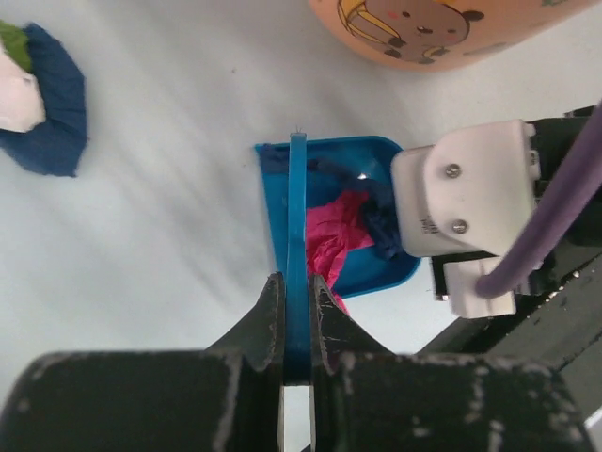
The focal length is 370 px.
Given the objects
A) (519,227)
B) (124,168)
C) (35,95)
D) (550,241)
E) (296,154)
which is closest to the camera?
(550,241)

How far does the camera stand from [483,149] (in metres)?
0.127

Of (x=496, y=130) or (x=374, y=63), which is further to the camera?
(x=374, y=63)

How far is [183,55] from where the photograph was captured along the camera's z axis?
27.2 centimetres

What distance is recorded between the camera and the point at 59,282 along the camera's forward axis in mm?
277

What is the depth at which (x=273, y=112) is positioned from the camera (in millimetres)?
283

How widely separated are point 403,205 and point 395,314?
0.625 ft

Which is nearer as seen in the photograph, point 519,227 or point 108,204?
point 519,227

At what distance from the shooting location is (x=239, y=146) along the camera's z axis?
283 mm

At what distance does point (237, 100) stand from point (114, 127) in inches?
3.68

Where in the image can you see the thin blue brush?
[297, 207]

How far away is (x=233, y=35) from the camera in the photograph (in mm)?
274

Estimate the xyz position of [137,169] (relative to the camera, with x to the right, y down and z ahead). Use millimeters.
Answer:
(-125, -45, 276)

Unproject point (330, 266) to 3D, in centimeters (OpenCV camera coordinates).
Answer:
(2.0, 2.8, 28.3)

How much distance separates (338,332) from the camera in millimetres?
91

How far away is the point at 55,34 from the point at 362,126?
9.21 inches

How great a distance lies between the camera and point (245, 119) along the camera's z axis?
0.281m

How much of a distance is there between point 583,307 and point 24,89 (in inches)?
18.45
